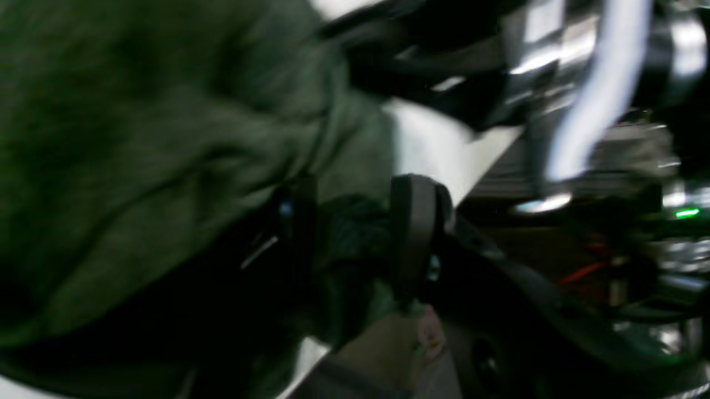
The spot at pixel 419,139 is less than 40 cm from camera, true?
Yep
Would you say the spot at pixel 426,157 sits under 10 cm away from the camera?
Nope
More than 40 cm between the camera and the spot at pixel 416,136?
Nope
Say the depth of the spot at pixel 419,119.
Roughly 20.8 cm from the viewpoint.
